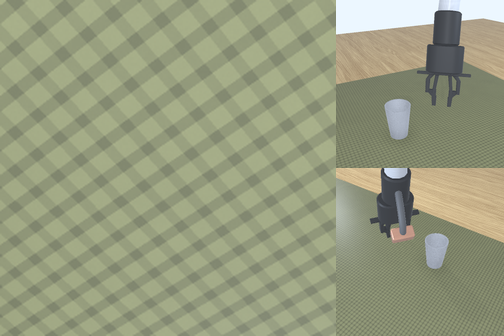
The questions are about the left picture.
> Say the depth of the spot at pixel (247,76).
Around 0.211 meters
> Compare the depth of the spot at pixel (312,30) and the spot at pixel (45,269); which is closer to the camera?
The spot at pixel (312,30)
> Between the spot at pixel (247,76) and the spot at pixel (265,207), what's the distance?
Around 0.042 meters
> What's the depth to the spot at pixel (275,130)?
Around 0.219 meters
> Camera-to-spot at pixel (265,207) range?
Around 0.231 meters
